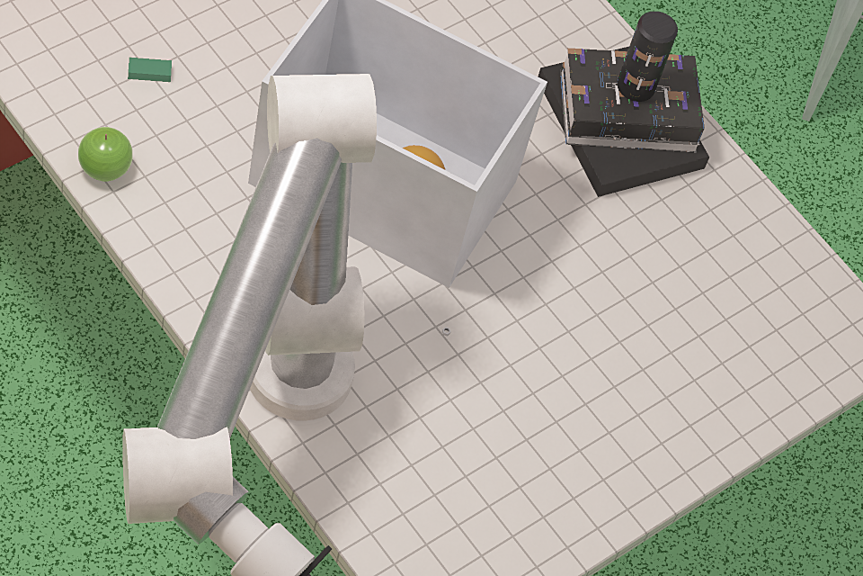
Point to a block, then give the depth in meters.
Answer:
[149,69], 2.938 meters

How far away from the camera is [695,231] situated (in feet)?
9.667

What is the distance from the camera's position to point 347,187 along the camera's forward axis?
8.217ft

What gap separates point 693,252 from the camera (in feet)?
9.606

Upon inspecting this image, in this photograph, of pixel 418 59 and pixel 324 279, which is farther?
pixel 418 59

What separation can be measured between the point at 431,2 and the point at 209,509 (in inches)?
40.17

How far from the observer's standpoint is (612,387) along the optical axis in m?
2.796

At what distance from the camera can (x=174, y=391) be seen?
2.376 m

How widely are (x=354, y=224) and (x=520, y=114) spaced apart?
0.256 meters

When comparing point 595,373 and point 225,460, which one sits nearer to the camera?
point 225,460

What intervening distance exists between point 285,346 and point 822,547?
4.090 ft

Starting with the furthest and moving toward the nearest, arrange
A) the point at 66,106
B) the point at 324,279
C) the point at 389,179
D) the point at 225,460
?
the point at 66,106 > the point at 389,179 > the point at 324,279 > the point at 225,460

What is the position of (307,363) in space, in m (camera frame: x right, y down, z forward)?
(-0.149, 0.090, 2.636)

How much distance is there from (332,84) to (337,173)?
103mm

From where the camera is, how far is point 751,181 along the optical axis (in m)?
3.006

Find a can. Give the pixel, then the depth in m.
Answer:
(646, 56), 2.863 m

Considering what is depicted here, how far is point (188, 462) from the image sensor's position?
2.328 meters

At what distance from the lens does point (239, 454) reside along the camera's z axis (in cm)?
340.9

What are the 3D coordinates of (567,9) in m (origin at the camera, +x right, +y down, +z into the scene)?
(0.194, -0.396, 3.122)
